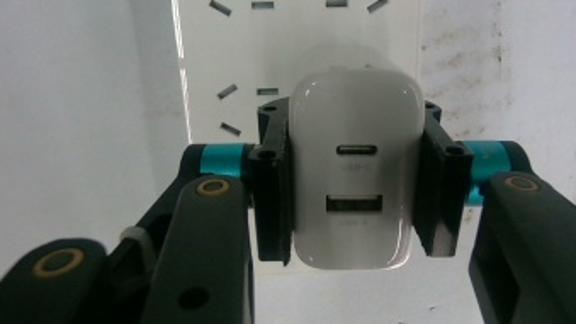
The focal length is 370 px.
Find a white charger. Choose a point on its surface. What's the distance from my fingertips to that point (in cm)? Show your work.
Where the fingertips would meet: at (344, 170), depth ≈ 11.2 cm
White charger: at (357, 104), depth ≈ 8.7 cm
Forward = object depth - fingertip depth = 8.7 - 11.2 = -2.5 cm
Right of the fingertips ≈ 0.1 cm
Down from the fingertips ≈ -1.7 cm
Distance = √(forward² + right² + down²) = √((-2.5)² + 0.1² + (-1.7)²) = 3.0 cm
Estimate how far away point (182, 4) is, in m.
0.123
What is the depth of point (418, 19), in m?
0.130
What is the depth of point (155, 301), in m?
0.049
